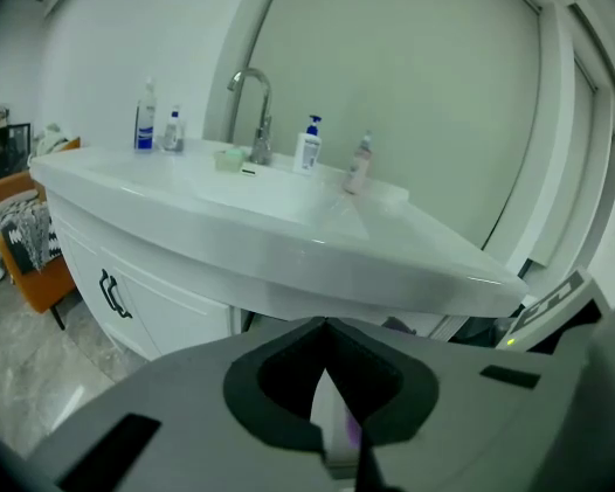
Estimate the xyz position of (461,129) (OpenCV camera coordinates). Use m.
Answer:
(0.693, -0.526, 0.527)

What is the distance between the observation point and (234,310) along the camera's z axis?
9.25 inches

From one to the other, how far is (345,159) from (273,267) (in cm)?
68.7

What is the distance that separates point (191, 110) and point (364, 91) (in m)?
0.665

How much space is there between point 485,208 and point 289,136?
1.099 meters

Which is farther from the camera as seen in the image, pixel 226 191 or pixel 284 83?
pixel 284 83

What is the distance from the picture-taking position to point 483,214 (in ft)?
2.315

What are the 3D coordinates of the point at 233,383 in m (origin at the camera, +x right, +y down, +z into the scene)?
(-0.024, 0.044, 0.047)

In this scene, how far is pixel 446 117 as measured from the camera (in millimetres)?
519

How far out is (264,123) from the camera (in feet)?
1.389

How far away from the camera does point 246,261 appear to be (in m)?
0.134

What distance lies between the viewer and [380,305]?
0.467ft

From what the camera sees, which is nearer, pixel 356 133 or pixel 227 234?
pixel 227 234

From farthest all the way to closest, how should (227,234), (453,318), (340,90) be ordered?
1. (340,90)
2. (453,318)
3. (227,234)

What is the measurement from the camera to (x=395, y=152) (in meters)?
0.634

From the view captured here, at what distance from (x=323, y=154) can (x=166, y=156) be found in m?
0.582

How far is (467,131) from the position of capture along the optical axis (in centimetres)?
52.6
